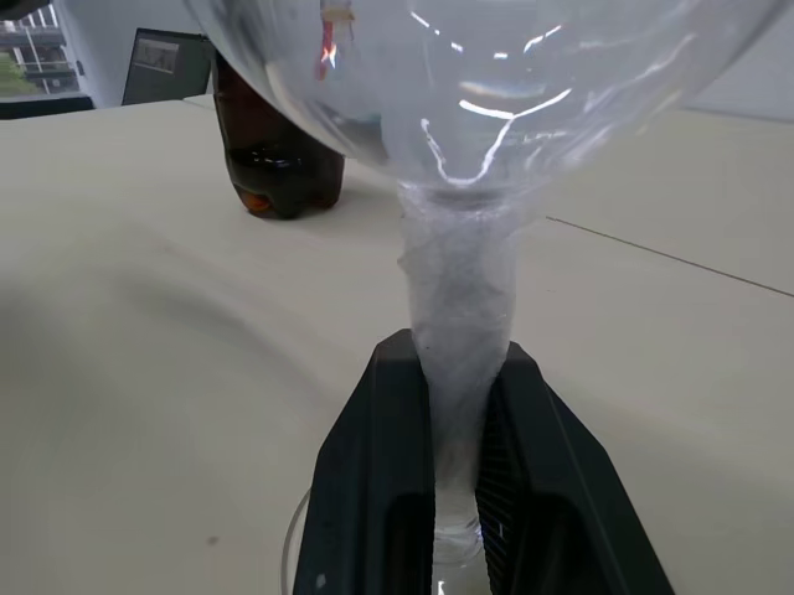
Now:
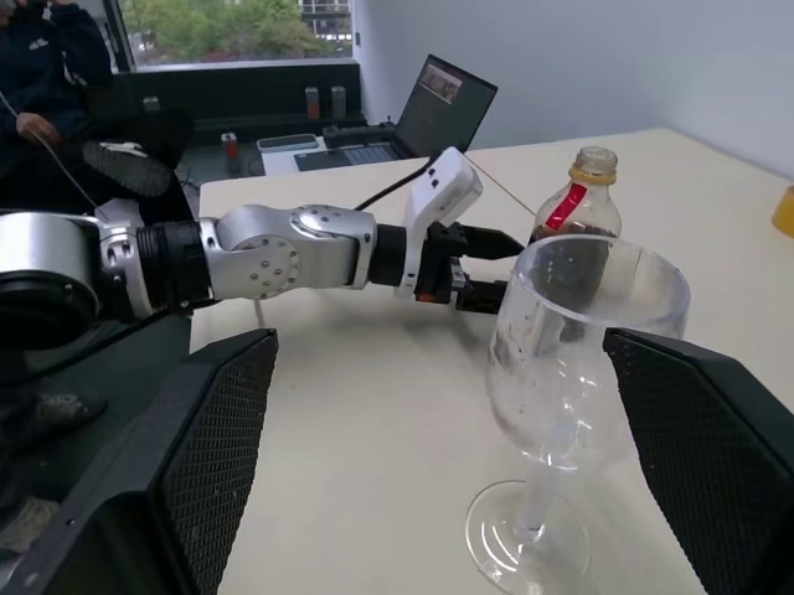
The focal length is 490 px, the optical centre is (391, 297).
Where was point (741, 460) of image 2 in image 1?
on the gripper
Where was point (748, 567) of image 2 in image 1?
on the gripper
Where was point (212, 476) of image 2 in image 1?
on the gripper
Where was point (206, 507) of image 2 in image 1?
on the gripper
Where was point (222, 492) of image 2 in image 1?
on the gripper
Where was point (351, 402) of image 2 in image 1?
out of view
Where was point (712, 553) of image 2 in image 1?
on the gripper
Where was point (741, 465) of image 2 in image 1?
on the gripper
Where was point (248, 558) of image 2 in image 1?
out of view
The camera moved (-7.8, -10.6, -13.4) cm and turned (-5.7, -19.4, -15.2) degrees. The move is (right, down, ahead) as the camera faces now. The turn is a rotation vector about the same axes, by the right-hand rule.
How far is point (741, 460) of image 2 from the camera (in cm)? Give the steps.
Same point in image 1: it moves with the camera, so can't triangulate
Estimated depth: about 6.5 cm
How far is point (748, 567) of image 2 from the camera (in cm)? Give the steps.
Same point in image 1: it moves with the camera, so can't triangulate
Estimated depth: about 6.3 cm
